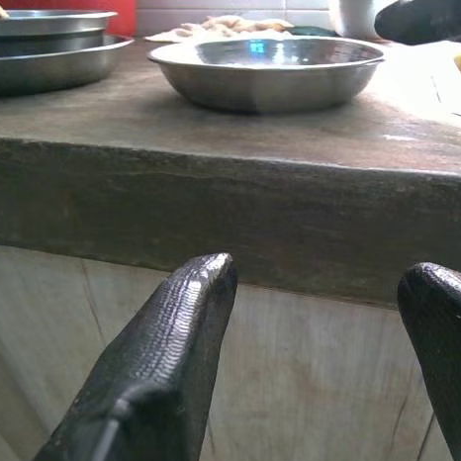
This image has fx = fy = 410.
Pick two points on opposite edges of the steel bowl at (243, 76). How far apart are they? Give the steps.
Actual span ≈ 13.1 cm
Edge pixels: (167, 79), (373, 72)
Apparent span = √((373 − 167)² + (79 − 72)²) = 206 px
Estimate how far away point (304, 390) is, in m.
0.31
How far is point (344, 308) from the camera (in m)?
0.25
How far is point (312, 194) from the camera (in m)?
0.19
